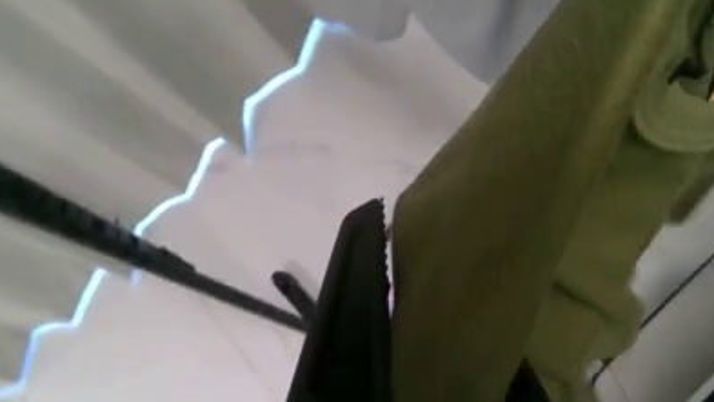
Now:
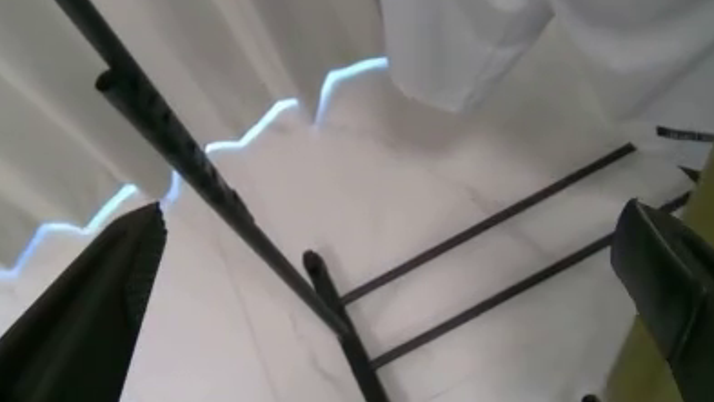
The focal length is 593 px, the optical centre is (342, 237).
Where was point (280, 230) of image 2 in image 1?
[245, 262]
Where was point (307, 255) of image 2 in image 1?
[276, 276]
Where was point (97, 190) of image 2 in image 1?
[70, 283]
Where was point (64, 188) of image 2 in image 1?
[39, 292]
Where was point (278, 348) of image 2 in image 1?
[279, 371]
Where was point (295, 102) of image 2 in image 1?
[222, 140]
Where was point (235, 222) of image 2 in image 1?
[174, 277]
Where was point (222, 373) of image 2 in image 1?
out of view
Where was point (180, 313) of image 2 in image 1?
[182, 370]
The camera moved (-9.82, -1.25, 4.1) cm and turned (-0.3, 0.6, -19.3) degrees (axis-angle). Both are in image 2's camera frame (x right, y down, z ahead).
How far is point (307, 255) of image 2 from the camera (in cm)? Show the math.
In image 1: (276, 276)
Lens distortion: small
Without the rotation = (276, 276) rotated by (0.3, -0.6, 19.3) degrees = (261, 248)
Parallax in x = 261 - 307 = -46 px
Pixels from centre = 261 - 342 = -81 px
Depth = (focal length · move right - pixels from centre · move ahead) / parallax = (593 · (-9.82) - (-81) · 4.1) / (-46) = (-5823.26 - (-332.1)) / (-46) = -5491.16 / (-46) = 119.4 cm
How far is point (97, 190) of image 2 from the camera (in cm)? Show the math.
In image 1: (70, 283)
Lens distortion: small
Without the rotation = (70, 283) rotated by (0.3, -0.6, 19.3) degrees = (63, 186)
Parallax in x = 63 - 97 = -34 px
Pixels from centre = 63 - 342 = -279 px
Depth = (focal length · move right - pixels from centre · move ahead) / parallax = (593 · (-9.82) - (-279) · 4.1) / (-34) = (-5823.26 - (-1143.9)) / (-34) = -4679.36 / (-34) = 137.6 cm
